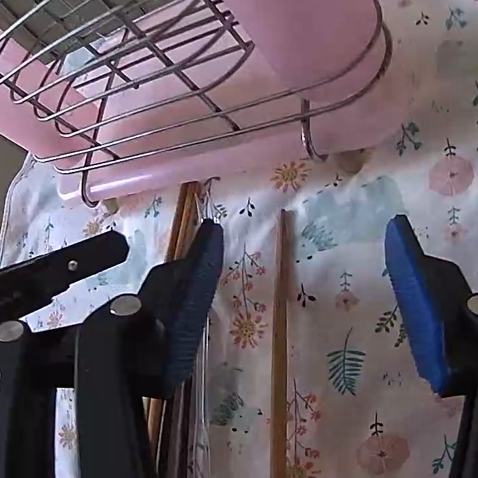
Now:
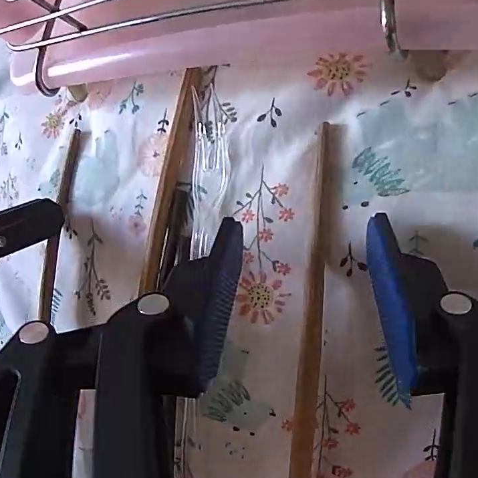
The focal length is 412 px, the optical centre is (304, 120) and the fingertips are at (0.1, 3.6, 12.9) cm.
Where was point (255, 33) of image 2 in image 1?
[232, 155]
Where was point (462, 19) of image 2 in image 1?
[354, 129]
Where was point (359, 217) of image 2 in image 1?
[306, 266]
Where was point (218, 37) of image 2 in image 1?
[208, 160]
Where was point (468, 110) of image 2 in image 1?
[376, 188]
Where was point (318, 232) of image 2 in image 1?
[280, 279]
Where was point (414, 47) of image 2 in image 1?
[328, 151]
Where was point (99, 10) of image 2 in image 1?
[127, 145]
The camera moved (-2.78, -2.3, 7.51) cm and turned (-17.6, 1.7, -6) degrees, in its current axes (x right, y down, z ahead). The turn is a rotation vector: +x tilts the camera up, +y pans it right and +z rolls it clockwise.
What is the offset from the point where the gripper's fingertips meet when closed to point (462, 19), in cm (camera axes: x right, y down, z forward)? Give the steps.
Same point in image 1: (354, 129)
Lens distortion: too large to triangulate
Depth ≈ 11.5 cm
Right of the camera ≈ 4.7 cm
Down from the camera ≈ -3.0 cm
From the fingertips = (right, down, depth) - fingertips = (4.7, -3.0, 11.5) - (0.1, 3.6, 12.9) = (4.6, -6.6, -1.4) cm
Between the fingers? no
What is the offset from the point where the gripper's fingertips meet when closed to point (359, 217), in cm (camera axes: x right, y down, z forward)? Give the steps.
Same point in image 1: (306, 266)
Lens distortion: too large to triangulate
Depth ≈ 13.6 cm
Right of the camera = (x - centre x) × depth / focal length = (359 - 304) × 13.6 / 412 = 1.8 cm
Down from the camera = (y - centre y) × depth / focal length = (217 - 120) × 13.6 / 412 = 3.2 cm
From the fingertips = (right, down, depth) - fingertips = (1.8, 3.2, 13.6) - (0.1, 3.6, 12.9) = (1.7, -0.4, 0.7) cm
Between the fingers? maybe
